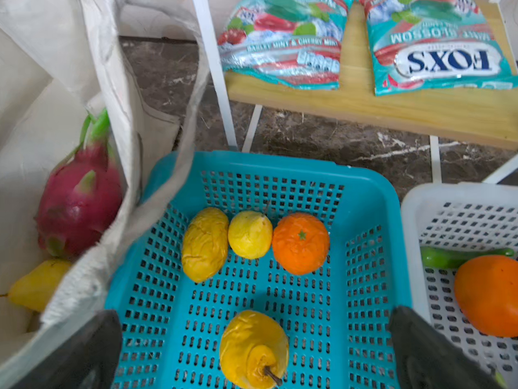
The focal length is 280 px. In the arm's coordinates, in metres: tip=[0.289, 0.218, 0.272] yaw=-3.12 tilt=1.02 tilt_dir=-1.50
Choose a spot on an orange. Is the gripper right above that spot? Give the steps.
Orange: at (301, 240)
Going straight down, the gripper lands at: (267, 338)
Gap right in the picture ≈ 0.040 m
Gap up in the picture ≈ 0.088 m
Picture right, in the arm's axes = (cos(yaw), sin(yaw)) = (cos(-3.12), sin(-3.12)) = (-1.000, -0.022)
Picture up, in the arm's axes = (-sin(yaw), cos(yaw)) = (0.022, -1.000)
Move = gap right × picture right + gap up × picture up = 0.040 × (-1.000, -0.022) + 0.088 × (0.022, -1.000) = (-0.038, -0.089) m
Goal = tip + move = (0.289, 0.218) + (-0.038, -0.089) = (0.251, 0.129) m
Length of the move = √((-0.038)² + (-0.089)²) = 0.097 m
Lined up (within 0.02 m)? 0.097 ≥ 0.02, so no
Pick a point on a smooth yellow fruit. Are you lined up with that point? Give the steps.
Smooth yellow fruit: at (254, 344)
Going straight down, the gripper lands at: (267, 338)
Gap right in the picture ≈ -0.013 m
Gap up in the picture ≈ -0.005 m
Picture right, in the arm's axes = (cos(yaw), sin(yaw)) = (cos(-3.12), sin(-3.12)) = (-1.000, -0.022)
Picture up, in the arm's axes = (-sin(yaw), cos(yaw)) = (0.022, -1.000)
Move = gap right × picture right + gap up × picture up = -0.013 × (-1.000, -0.022) + (-0.005) × (0.022, -1.000) = (0.013, 0.005) m
Goal = tip + move = (0.289, 0.218) + (0.013, 0.005) = (0.302, 0.223) m
Length of the move = √(0.013² + 0.005²) = 0.014 m
Lined up (within 0.02 m)? 0.014 < 0.02, so yes
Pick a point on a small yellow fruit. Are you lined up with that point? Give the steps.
Small yellow fruit: at (249, 230)
Going straight down, the gripper lands at: (267, 338)
Gap right in the picture ≈ -0.019 m
Gap up in the picture ≈ 0.099 m
Picture right, in the arm's axes = (cos(yaw), sin(yaw)) = (cos(-3.12), sin(-3.12)) = (-1.000, -0.022)
Picture up, in the arm's axes = (-sin(yaw), cos(yaw)) = (0.022, -1.000)
Move = gap right × picture right + gap up × picture up = -0.019 × (-1.000, -0.022) + 0.099 × (0.022, -1.000) = (0.021, -0.099) m
Goal = tip + move = (0.289, 0.218) + (0.021, -0.099) = (0.310, 0.119) m
Length of the move = √(0.021² + (-0.099)²) = 0.101 m
Lined up (within 0.02 m)? 0.101 ≥ 0.02, so no
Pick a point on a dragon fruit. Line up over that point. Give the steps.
Dragon fruit: at (83, 193)
Going straight down, the gripper lands at: (267, 338)
Gap right in the picture ≈ -0.211 m
Gap up in the picture ≈ 0.137 m
Picture right, in the arm's axes = (cos(yaw), sin(yaw)) = (cos(-3.12), sin(-3.12)) = (-1.000, -0.022)
Picture up, in the arm's axes = (-sin(yaw), cos(yaw)) = (0.022, -1.000)
Move = gap right × picture right + gap up × picture up = -0.211 × (-1.000, -0.022) + 0.137 × (0.022, -1.000) = (0.214, -0.132) m
Goal = tip + move = (0.289, 0.218) + (0.214, -0.132) = (0.503, 0.086) m
Length of the move = √(0.214² + (-0.132)²) = 0.251 m
Lined up before the move (within 0.02 m)? 0.251 ≥ 0.02, so no
